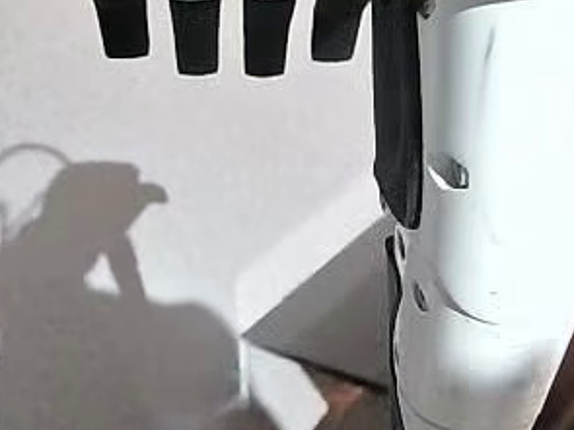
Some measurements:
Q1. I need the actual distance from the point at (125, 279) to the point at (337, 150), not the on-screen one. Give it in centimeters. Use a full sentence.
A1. From the point at (125, 279) to the point at (337, 150) it is 26.2 cm.

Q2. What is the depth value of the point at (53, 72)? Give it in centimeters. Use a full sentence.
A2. From the lens, the point at (53, 72) is about 61.1 cm away.

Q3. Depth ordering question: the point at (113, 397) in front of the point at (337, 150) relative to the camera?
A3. yes

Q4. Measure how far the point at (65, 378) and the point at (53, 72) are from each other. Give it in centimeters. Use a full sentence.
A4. The Euclidean distance from the point at (65, 378) to the point at (53, 72) measures 29.2 cm.

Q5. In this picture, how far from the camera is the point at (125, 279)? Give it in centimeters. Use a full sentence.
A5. Seen from the camera, the point at (125, 279) lies at a depth of 60.5 cm.

